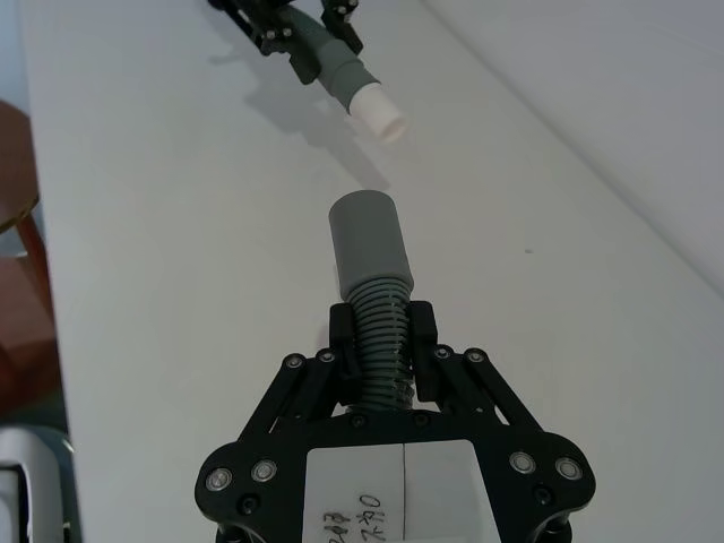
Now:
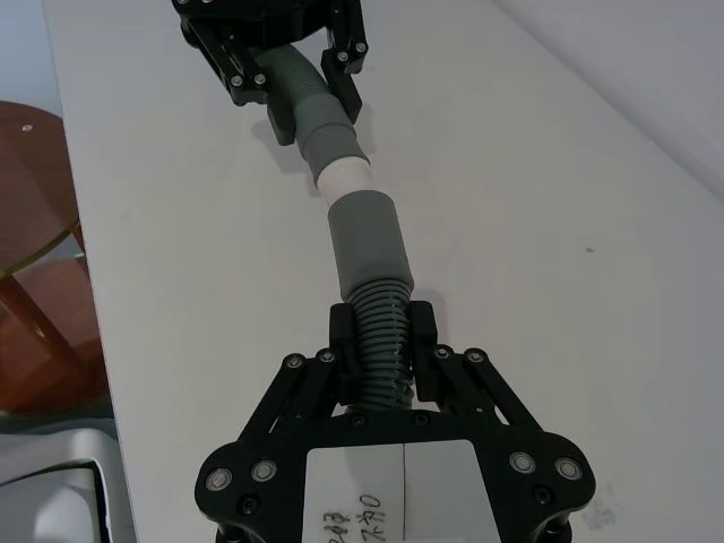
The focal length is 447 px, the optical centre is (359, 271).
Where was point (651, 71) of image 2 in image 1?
[585, 106]
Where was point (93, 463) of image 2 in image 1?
[19, 465]
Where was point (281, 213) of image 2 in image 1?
[243, 200]
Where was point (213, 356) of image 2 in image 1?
[167, 327]
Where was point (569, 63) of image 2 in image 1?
[516, 93]
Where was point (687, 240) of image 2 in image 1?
[609, 249]
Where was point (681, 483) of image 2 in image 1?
[595, 455]
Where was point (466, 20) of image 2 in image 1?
[427, 47]
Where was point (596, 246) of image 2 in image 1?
[532, 249]
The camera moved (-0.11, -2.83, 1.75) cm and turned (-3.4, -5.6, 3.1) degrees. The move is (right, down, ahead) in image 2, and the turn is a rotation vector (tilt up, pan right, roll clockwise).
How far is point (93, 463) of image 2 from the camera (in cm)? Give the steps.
In image 1: (19, 465)
Lens distortion: small
With the camera's turn undone = (19, 465) rotated by (3.4, 5.6, -3.1) degrees = (99, 438)
Parallax in y = 438 − 463 = -25 px
Pixels from centre = 438 − 271 = 167 px
Depth = (focal length × move down − pixels from centre × move ahead) / parallax = (447 × (-2.83) − 167 × 1.75) / (-25) = (-1265.01 − 292.25) / (-25) = -1557.26 / (-25) = 62.3 cm
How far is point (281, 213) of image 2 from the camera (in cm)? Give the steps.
In image 1: (243, 200)
Lens distortion: small
With the camera's turn undone = (243, 200) rotated by (3.4, 5.6, -3.1) degrees = (283, 179)
Parallax in y = 179 − 213 = -34 px
Pixels from centre = 179 − 271 = -92 px
Depth = (focal length × move down − pixels from centre × move ahead) / parallax = (447 × (-2.83) − (-92) × 1.75) / (-34) = (-1265.01 − (-161)) / (-34) = -1104.01 / (-34) = 32.5 cm
